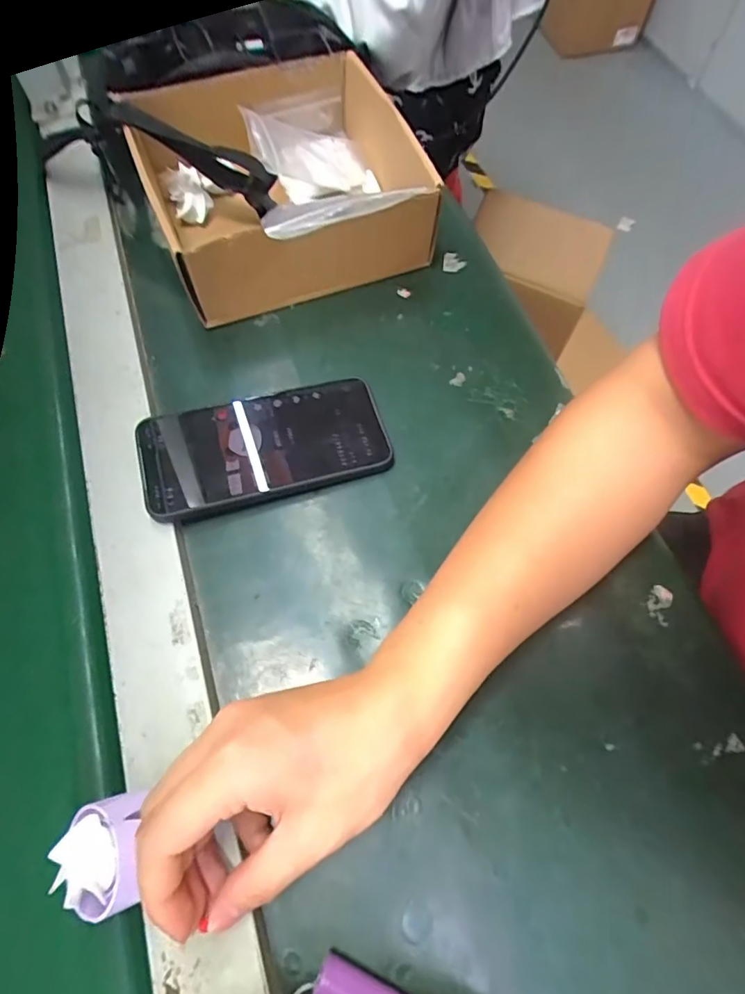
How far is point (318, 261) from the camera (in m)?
0.383
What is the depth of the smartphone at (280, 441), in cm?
35.6
